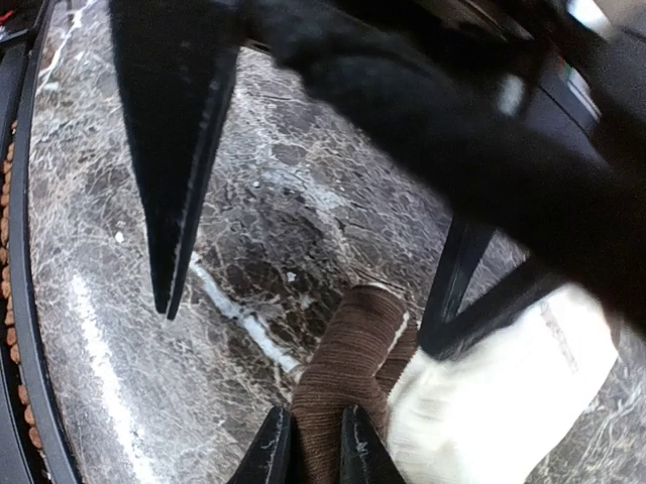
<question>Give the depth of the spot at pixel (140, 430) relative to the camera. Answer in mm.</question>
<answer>approximately 90 mm</answer>
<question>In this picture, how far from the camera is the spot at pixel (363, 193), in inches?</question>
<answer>approximately 6.4 in</answer>
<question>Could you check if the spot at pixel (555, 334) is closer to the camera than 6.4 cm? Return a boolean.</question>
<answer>false</answer>
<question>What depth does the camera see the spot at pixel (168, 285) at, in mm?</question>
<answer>approximately 72 mm</answer>
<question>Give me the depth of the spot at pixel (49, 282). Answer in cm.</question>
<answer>approximately 10.7 cm</answer>
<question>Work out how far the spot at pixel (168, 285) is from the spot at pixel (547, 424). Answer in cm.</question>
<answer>approximately 15.2 cm</answer>
